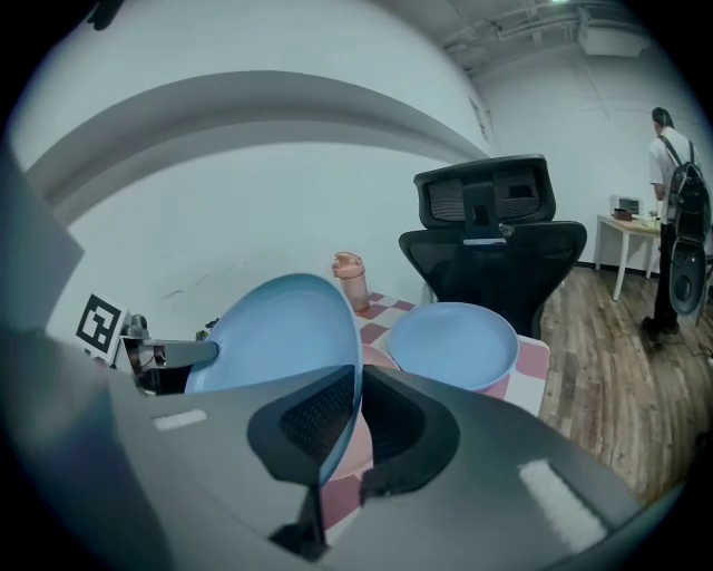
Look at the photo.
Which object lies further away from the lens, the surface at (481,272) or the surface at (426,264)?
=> The surface at (426,264), by depth.
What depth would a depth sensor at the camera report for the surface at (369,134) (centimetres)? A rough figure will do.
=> Somewhere near 61 cm.
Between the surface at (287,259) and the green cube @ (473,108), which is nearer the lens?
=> There isn't a green cube in this view.
